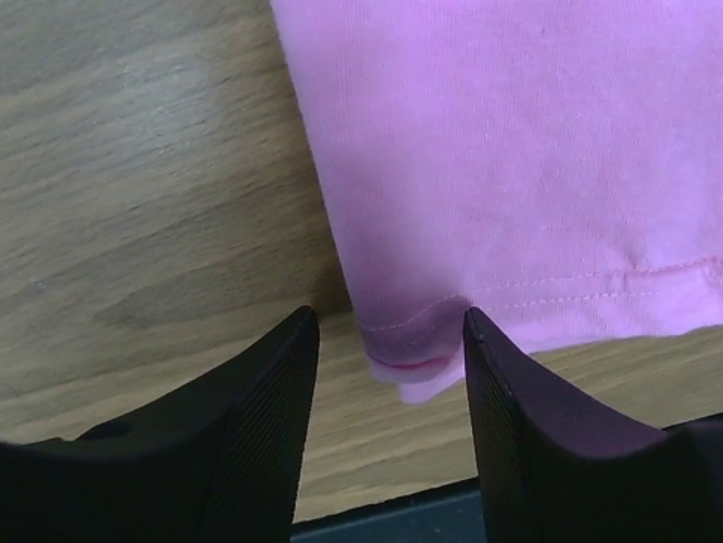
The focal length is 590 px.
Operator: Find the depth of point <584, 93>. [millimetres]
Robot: The camera is separated from point <584, 93> by 116 millimetres.
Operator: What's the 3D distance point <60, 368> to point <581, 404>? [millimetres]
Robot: The vector from point <60, 368> to point <581, 404> has a length of 137 millimetres.
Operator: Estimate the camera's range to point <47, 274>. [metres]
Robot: Point <47, 274> is at a depth of 0.143 metres.
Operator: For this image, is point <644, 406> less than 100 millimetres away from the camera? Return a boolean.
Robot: False
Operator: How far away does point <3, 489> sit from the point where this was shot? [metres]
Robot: Point <3, 489> has a depth from the camera of 0.043 metres.
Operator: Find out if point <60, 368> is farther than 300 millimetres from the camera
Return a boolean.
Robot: False
